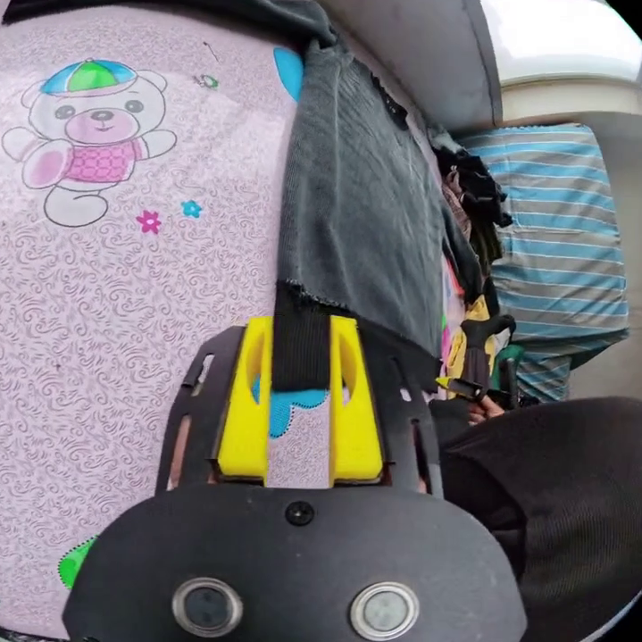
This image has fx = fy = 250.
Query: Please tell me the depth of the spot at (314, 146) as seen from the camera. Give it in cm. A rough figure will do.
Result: 28cm.
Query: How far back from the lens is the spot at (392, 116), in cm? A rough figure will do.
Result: 54cm.
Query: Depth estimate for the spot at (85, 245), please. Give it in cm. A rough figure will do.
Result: 11cm.
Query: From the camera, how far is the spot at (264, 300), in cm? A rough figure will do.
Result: 22cm.
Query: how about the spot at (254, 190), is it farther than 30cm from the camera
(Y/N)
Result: N.
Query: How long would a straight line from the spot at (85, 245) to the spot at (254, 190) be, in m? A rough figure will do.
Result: 0.15m.
